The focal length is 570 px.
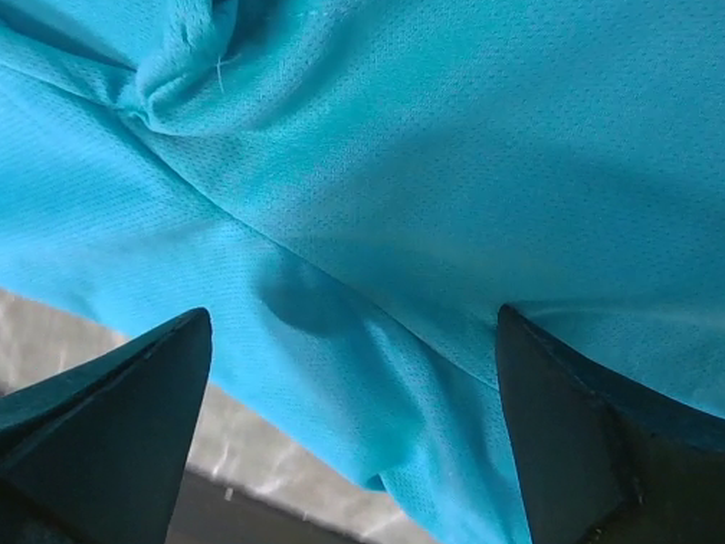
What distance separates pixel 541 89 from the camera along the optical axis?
11.1 centimetres

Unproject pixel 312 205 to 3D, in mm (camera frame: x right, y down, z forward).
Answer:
(-12, -17, 142)

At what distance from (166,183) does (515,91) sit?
3.76 inches

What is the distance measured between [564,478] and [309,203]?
0.084 meters

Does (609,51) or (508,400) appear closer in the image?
(609,51)

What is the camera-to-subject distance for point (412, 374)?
165 millimetres

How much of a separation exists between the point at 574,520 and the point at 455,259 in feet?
0.216

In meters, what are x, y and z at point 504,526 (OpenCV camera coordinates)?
(0.045, 0.080, 0.179)

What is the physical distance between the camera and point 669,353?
13.4 centimetres

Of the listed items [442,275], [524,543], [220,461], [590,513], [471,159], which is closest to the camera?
[590,513]

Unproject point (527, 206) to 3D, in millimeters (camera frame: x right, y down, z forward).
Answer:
(37, -15, 125)

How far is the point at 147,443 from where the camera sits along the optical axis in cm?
10.9

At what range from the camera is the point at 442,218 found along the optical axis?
0.439 ft

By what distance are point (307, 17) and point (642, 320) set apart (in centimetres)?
10.1

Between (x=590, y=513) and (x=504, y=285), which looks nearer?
(x=590, y=513)

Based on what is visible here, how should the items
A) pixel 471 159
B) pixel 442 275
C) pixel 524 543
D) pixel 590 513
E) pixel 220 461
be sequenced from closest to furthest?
1. pixel 590 513
2. pixel 471 159
3. pixel 442 275
4. pixel 524 543
5. pixel 220 461

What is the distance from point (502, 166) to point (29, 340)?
9.04 inches

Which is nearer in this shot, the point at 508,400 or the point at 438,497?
the point at 508,400

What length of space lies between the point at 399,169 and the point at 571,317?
0.181 feet

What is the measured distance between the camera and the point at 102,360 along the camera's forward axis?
0.348ft

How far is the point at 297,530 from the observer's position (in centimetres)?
26.8

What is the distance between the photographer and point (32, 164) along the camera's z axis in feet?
0.556

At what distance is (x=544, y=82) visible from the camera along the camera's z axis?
0.109 metres
